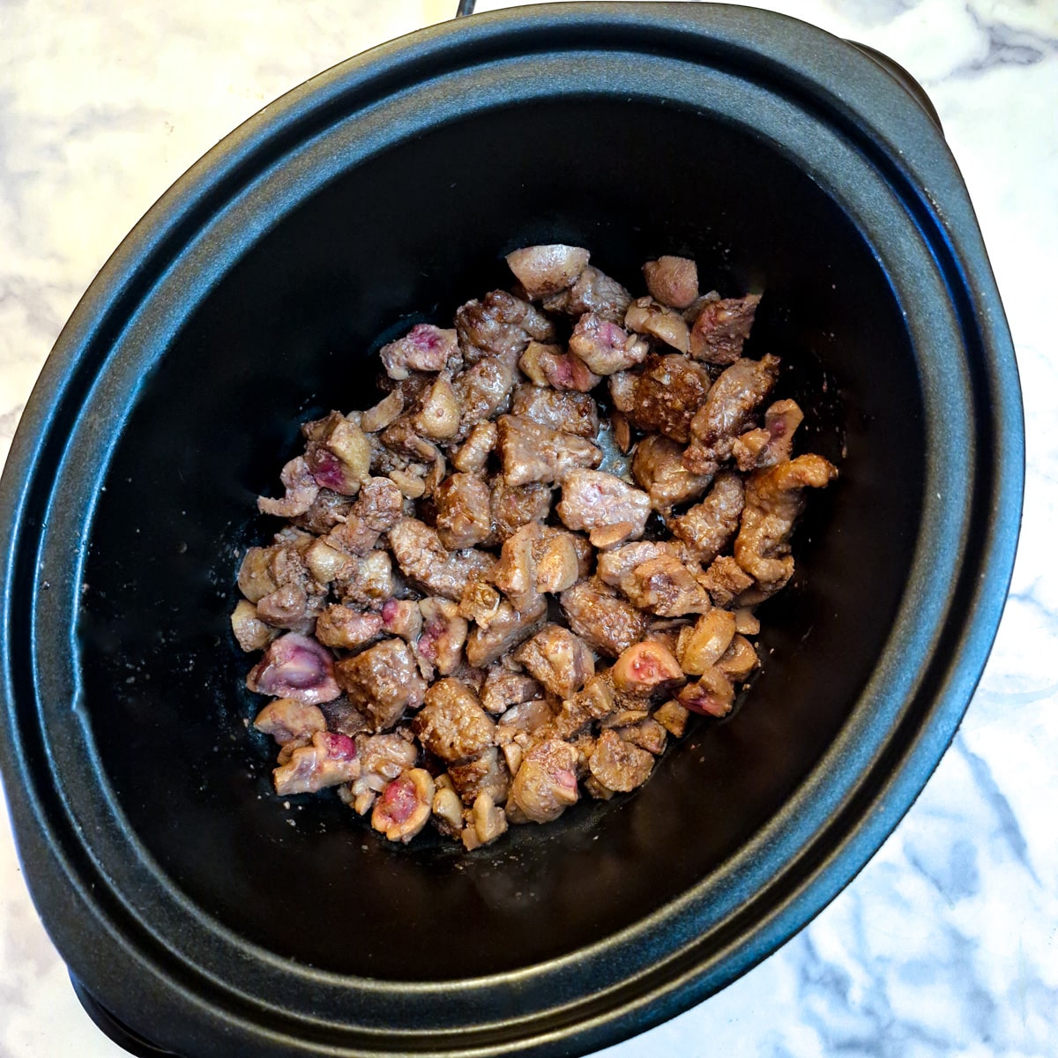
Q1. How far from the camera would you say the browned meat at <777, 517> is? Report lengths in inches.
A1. About 14.8 inches.

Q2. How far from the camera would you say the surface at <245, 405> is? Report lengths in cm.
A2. About 38.0 centimeters.

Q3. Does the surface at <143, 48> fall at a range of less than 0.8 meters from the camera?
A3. Yes.

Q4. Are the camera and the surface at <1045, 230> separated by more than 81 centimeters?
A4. No.

